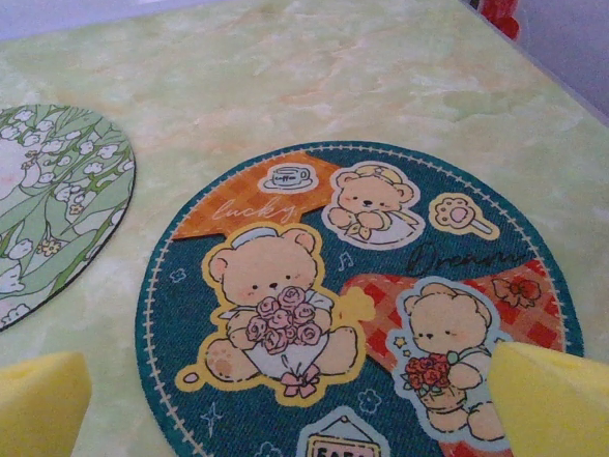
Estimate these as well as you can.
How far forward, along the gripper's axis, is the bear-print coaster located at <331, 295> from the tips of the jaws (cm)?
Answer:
Around 7.2 cm.
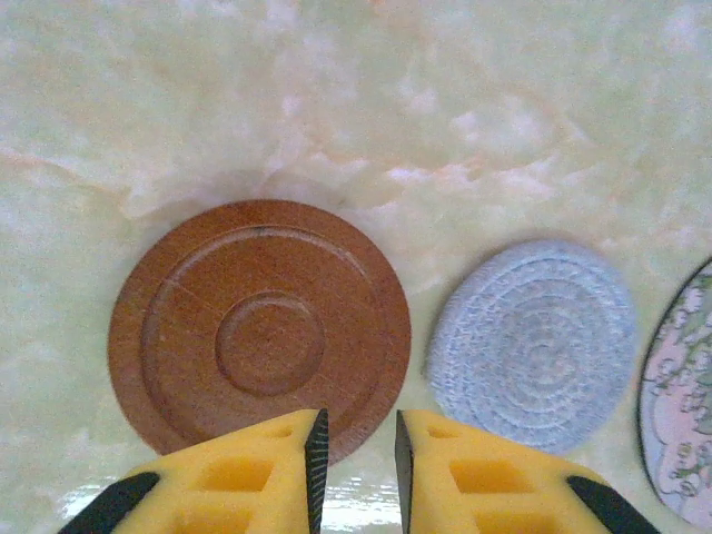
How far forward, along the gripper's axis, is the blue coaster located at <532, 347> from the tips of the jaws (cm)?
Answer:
Around 8.6 cm.
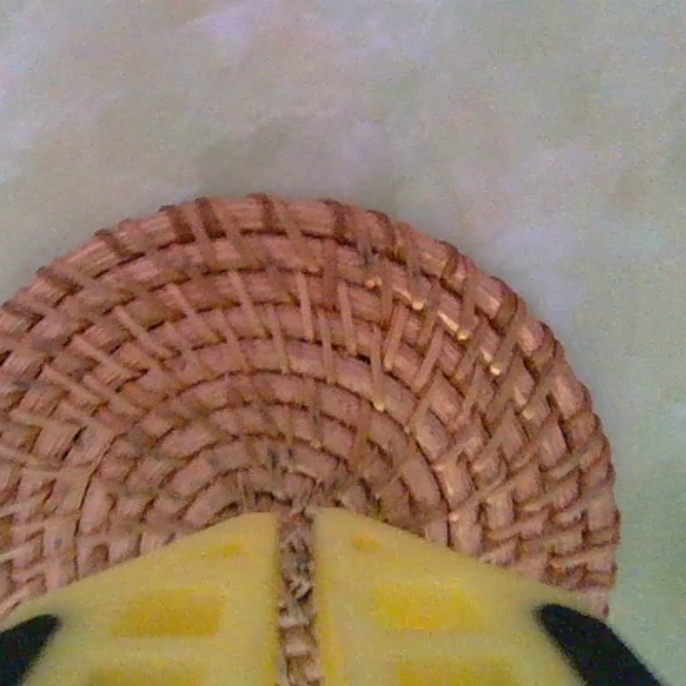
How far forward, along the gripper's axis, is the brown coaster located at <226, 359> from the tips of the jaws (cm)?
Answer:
Around 1.2 cm.
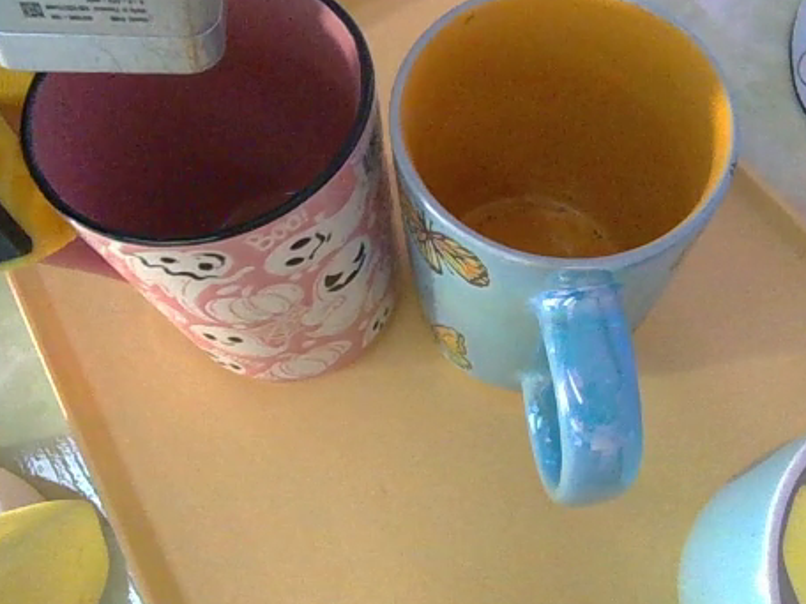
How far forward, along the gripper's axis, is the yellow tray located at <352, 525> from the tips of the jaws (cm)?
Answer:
Around 10.5 cm.
